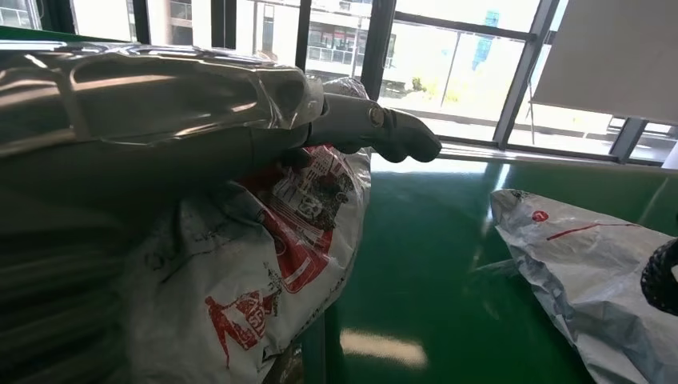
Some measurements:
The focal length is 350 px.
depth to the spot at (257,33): 2.14 m
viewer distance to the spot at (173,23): 2.07 m
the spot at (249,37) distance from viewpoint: 2.15 m
